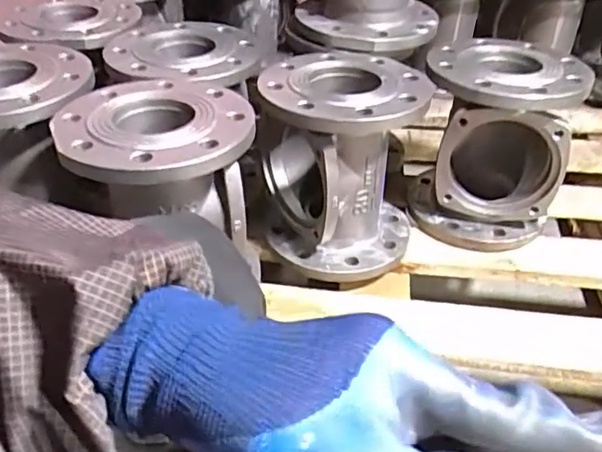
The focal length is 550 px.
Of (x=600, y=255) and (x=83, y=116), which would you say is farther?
(x=600, y=255)

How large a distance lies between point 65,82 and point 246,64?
20.4cm

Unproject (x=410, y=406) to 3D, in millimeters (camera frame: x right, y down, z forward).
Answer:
(37, 61, 186)

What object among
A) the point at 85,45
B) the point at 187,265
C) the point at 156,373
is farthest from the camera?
the point at 85,45

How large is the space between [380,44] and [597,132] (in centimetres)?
53.6

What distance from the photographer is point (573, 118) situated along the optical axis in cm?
100.5

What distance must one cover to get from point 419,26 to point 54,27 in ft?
1.592

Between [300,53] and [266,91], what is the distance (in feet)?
0.488

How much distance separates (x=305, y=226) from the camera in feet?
2.276

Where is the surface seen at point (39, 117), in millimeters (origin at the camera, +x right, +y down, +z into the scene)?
(-266, -110, 562)

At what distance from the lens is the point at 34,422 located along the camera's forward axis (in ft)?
0.697

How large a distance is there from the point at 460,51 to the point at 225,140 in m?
0.358

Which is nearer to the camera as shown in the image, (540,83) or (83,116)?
(83,116)

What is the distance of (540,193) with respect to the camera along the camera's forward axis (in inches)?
27.65

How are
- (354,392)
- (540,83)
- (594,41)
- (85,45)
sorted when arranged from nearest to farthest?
1. (354,392)
2. (540,83)
3. (85,45)
4. (594,41)

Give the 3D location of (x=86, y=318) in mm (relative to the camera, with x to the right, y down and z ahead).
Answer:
(-74, 32, 192)

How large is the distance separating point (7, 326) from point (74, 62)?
513 mm

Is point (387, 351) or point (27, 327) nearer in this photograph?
point (387, 351)

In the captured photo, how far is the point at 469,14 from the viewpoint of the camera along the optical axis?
3.402ft

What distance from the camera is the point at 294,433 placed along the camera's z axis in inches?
6.61

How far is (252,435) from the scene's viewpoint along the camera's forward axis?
172 millimetres

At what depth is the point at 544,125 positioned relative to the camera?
2.143 ft

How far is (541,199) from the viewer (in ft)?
2.302
